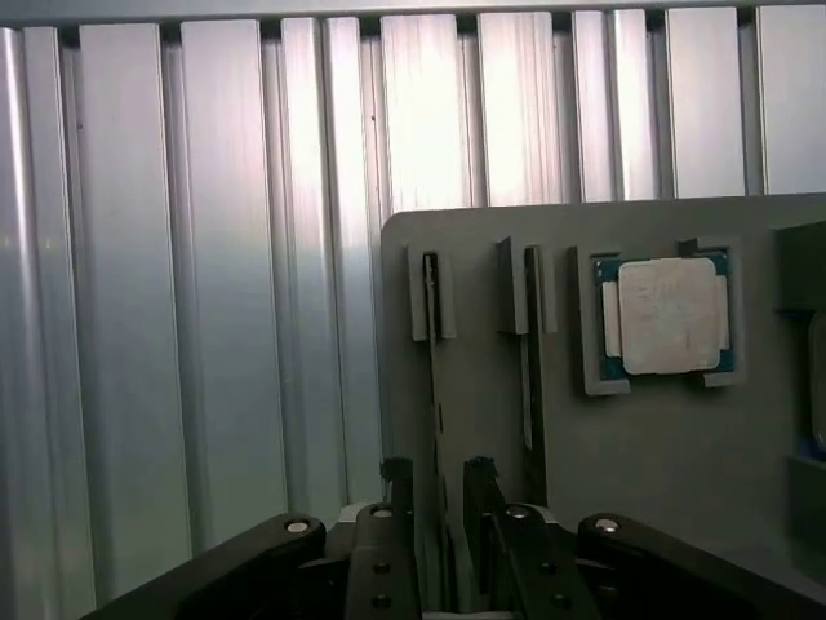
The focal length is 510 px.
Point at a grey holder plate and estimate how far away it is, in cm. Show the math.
Position in the image: (678, 455)
Endpoints: (387, 400), (805, 396)
Size in pixels = sqrt((805 - 387)^2 + (400 - 396)^2) = 418 px
Actual size: about 17.2 cm
Depth = focal length * actual size / size in pixels = 510 * 17.2 / 418 = 21.0 cm
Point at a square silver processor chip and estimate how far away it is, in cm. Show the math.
Position in the image: (669, 296)
Endpoints: (668, 258), (676, 373)
Size in pixels = sqrt((676 - 668)^2 + (373 - 258)^2) = 115 px
Actual size: about 4.4 cm
Depth = focal length * actual size / size in pixels = 510 * 4.4 / 115 = 19.5 cm
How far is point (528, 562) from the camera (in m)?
0.09
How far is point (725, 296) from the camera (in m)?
0.19
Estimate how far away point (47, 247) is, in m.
0.20
